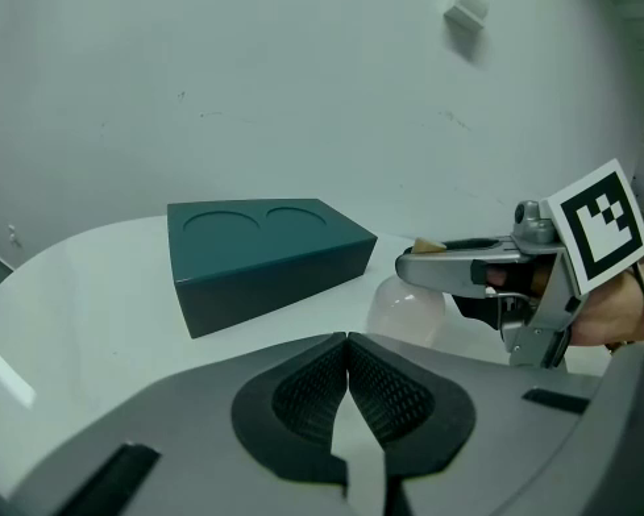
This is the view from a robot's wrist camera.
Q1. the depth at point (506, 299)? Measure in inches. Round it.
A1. about 5 inches

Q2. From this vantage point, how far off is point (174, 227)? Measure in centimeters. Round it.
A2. about 19 centimeters

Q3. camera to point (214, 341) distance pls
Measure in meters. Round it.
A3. about 0.18 meters

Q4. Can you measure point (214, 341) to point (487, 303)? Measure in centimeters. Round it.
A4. about 26 centimeters

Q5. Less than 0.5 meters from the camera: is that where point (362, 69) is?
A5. yes

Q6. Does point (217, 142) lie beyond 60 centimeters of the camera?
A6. no

